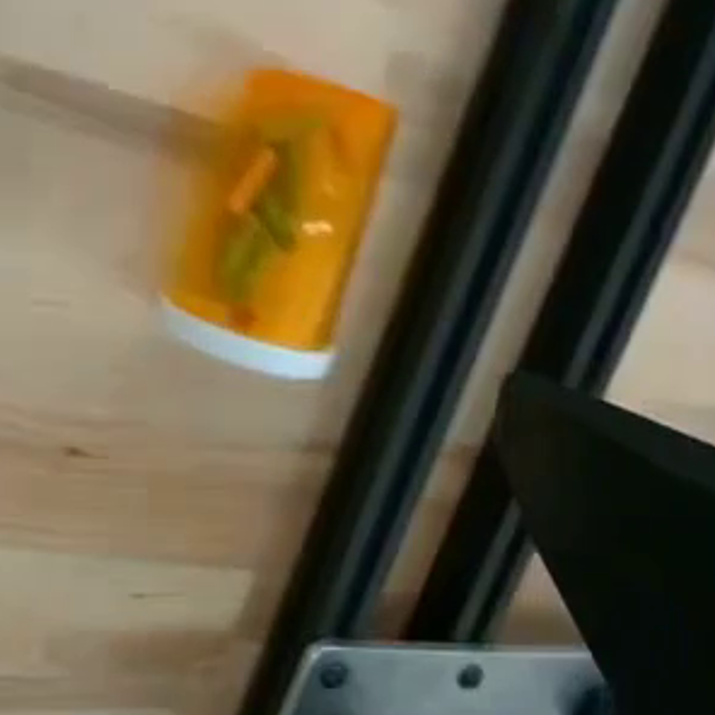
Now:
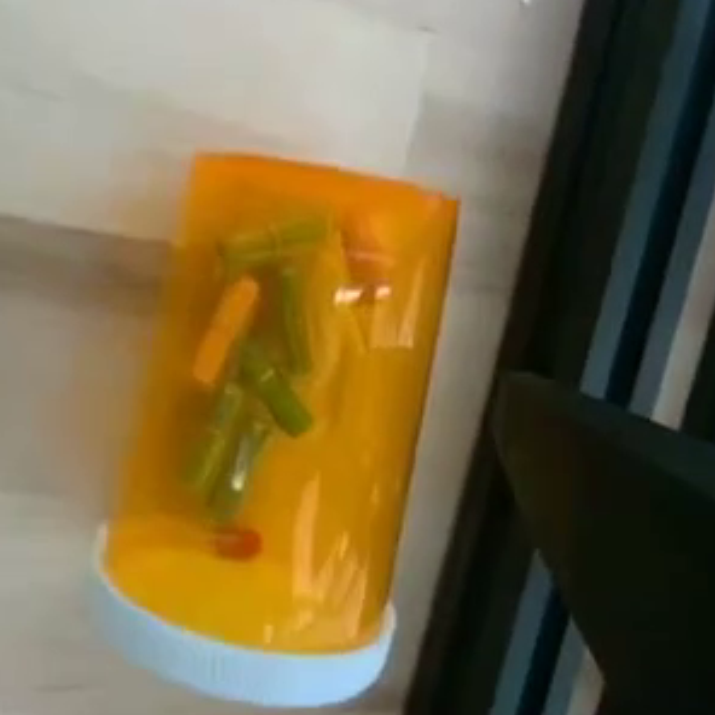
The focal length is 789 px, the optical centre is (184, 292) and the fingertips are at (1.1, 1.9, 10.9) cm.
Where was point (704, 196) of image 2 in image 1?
[558, 137]
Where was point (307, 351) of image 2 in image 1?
[304, 195]
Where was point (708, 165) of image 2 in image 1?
[564, 116]
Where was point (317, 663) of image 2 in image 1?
[296, 354]
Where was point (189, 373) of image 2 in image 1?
[226, 205]
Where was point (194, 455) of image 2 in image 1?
[224, 254]
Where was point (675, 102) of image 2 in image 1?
[546, 71]
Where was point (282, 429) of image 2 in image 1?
[278, 246]
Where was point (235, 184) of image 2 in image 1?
[272, 91]
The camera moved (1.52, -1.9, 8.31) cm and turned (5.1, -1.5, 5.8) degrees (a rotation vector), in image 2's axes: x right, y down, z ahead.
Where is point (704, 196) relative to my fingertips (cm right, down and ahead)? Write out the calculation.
Match in image 1: (558, 137)
Lens distortion: small
With the camera's turn undone = (558, 137) rotated by (-5.1, 1.5, -5.8) degrees = (563, 170)
Disparity in x = 563 - 704 = -141 px
Pixels from centre = 563 - 184 = 379 px
Depth = (focal length · move right - pixels from centre · move ahead) / disparity = (789 · 1.52 - 379 · 8.31) / (-141) = (1199.28 - 3149.49) / (-141) = -1950.21 / (-141) = 13.8 cm
Right of the camera = (x - centre x) · depth / focal length = (704 - 184) · 13.8 / 789 = 9.1 cm
Down from the camera = (y - centre y) · depth / focal length = (196 - 292) · 13.8 / 789 = -1.7 cm
From the fingertips = (right, down, depth) - fingertips = (9.1, -1.7, 13.8) - (1.1, 1.9, 10.9) = (8.0, -3.6, 2.9) cm
Between the fingers? no
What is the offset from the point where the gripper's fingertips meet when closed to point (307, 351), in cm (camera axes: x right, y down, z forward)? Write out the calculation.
Match in image 1: (304, 195)
Lens distortion: small
With the camera's turn undone = (304, 195) rotated by (-5.1, 1.5, -5.8) degrees = (317, 253)
Disparity in y = 253 - 351 = -98 px
Pixels from centre = 253 - 292 = -39 px
Depth = (focal length · move down - pixels from centre · move ahead) / disparity = (789 · (-1.9) - (-39) · 8.31) / (-98) = (-1499.1 - (-324.09)) / (-98) = -1175.01 / (-98) = 12.0 cm
Right of the camera = (x - centre x) · depth / focal length = (307 - 184) · 12.0 / 789 = 1.9 cm
Down from the camera = (y - centre y) · depth / focal length = (351 - 292) · 12.0 / 789 = 0.9 cm
From the fingertips = (right, down, depth) - fingertips = (1.9, 0.9, 12.0) - (1.1, 1.9, 10.9) = (0.8, -1.0, 1.1) cm
Between the fingers? maybe
